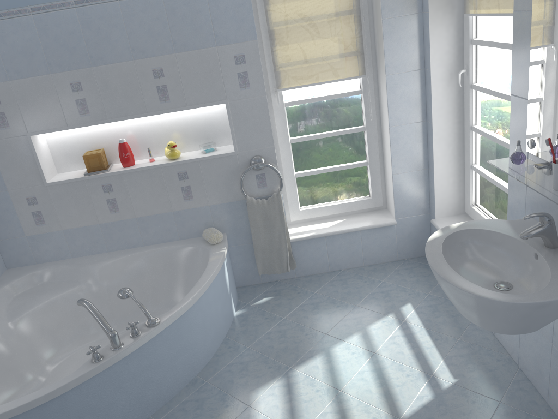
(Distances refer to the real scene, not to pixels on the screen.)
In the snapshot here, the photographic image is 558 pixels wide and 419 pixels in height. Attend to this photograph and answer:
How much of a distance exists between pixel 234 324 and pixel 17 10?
227 centimetres

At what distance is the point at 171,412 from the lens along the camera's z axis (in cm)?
250

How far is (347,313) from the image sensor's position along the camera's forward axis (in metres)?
3.05

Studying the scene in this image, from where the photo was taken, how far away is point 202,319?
2.76m

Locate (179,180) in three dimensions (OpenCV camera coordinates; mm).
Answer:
(-664, -194, 3211)

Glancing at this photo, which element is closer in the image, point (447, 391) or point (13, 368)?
point (447, 391)

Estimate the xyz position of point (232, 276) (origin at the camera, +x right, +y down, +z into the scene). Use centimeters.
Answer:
(-32, 46, 332)

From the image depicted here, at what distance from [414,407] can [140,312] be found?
1871 mm

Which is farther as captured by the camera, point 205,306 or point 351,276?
point 351,276

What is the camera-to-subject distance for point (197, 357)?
8.94 ft

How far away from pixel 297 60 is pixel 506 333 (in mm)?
2120

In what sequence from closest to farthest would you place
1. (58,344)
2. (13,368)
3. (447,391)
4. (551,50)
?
(551,50) < (447,391) < (13,368) < (58,344)

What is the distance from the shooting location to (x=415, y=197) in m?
3.37

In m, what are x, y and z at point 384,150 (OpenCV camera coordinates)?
(0.74, -0.41, 3.39)

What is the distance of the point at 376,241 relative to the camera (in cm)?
348

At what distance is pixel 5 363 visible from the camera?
273 centimetres

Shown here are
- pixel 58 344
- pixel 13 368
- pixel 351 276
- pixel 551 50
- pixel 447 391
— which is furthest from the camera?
pixel 351 276

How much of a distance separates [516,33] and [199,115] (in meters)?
1.98

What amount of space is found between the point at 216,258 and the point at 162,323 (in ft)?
2.15

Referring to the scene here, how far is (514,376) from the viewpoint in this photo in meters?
2.37

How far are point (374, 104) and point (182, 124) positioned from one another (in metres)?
1.31

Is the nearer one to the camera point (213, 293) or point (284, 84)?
point (213, 293)

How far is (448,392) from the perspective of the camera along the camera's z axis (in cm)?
234
